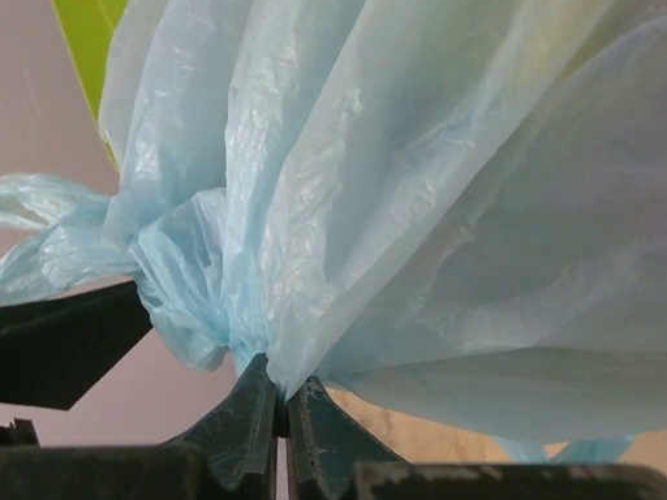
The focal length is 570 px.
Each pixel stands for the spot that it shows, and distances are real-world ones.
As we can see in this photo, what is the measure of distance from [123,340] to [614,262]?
162mm

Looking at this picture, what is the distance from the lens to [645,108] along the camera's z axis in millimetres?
146

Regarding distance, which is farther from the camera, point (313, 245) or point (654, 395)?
point (654, 395)

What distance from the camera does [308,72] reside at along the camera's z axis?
5.01 inches

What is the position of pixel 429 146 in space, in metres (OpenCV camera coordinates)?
(0.020, -0.021, 0.120)

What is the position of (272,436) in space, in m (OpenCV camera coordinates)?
(-0.010, 0.031, 0.092)

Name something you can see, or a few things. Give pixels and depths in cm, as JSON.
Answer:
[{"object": "bag", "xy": [510, 188], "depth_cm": 13.4}]

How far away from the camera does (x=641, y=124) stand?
0.146 m

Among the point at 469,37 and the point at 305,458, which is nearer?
the point at 305,458

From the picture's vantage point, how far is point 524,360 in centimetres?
14.3

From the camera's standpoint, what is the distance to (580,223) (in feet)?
0.460

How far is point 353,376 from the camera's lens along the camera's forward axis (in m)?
0.134

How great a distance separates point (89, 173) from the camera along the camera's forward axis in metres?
0.606

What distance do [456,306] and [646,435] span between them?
14.4 centimetres

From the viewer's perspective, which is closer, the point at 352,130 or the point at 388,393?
the point at 352,130

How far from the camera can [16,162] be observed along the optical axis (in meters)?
0.572

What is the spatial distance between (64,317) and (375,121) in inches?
5.11

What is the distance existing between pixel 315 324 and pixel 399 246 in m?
0.023
